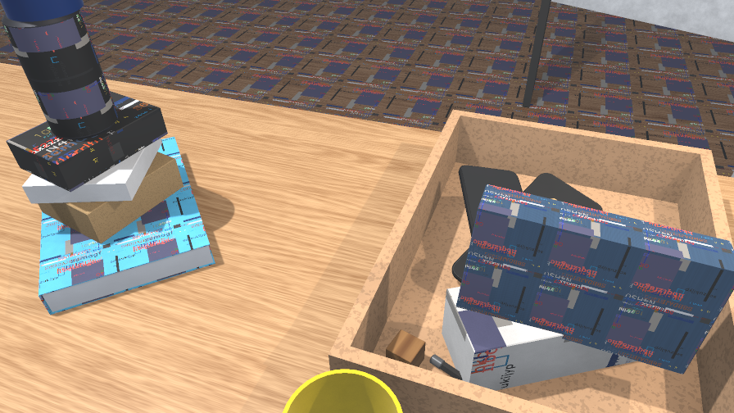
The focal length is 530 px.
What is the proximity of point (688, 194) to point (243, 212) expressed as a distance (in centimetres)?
52.4

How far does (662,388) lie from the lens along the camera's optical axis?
17.71 inches

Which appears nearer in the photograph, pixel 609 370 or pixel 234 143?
pixel 609 370

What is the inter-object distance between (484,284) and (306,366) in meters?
0.179

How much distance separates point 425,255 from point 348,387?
0.235 metres

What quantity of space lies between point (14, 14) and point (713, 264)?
1.926ft

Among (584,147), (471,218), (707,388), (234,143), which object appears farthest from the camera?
(234,143)

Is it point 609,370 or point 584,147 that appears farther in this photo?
point 584,147

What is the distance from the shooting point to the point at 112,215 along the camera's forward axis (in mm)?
567

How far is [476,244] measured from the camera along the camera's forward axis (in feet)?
1.328

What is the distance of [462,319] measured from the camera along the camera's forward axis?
431 mm

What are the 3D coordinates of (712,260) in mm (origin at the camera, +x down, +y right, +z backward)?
(36, 233, -355)

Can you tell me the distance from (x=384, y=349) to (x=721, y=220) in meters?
0.346

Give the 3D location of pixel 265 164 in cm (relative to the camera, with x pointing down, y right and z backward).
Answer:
(-5.8, -14.1, -73.0)

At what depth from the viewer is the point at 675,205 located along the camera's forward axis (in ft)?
2.094

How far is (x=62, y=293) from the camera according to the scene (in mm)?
524

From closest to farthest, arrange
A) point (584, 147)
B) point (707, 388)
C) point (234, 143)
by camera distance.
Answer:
point (707, 388)
point (584, 147)
point (234, 143)

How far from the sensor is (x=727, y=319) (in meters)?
0.424

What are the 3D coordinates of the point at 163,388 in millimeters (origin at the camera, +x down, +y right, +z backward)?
(160, -179, -463)

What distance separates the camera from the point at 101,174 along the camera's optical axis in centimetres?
55.3

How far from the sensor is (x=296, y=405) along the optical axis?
0.351 meters

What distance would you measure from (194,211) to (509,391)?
38.7 centimetres
